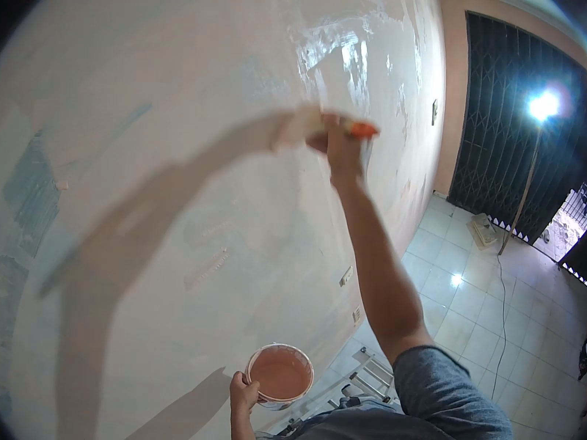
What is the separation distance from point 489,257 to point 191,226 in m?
2.941

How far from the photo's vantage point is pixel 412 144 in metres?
1.136

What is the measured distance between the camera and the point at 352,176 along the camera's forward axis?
0.967ft

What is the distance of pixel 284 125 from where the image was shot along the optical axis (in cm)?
40.5

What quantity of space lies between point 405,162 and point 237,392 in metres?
1.298

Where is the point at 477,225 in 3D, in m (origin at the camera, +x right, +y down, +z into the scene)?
(2.340, 0.023, 2.182)

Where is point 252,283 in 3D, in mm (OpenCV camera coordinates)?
(-97, 151, 518)

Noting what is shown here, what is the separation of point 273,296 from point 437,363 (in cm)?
48.1

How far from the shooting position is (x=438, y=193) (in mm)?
2718

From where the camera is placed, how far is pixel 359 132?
11.34 inches

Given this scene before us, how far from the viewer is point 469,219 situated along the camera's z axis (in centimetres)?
231.6

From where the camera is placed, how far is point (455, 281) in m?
2.095

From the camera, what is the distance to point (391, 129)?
0.834 m

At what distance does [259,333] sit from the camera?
0.630m

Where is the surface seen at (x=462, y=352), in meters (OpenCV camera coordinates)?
(1.749, 1.324, 1.528)

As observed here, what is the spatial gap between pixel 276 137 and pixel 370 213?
0.226m
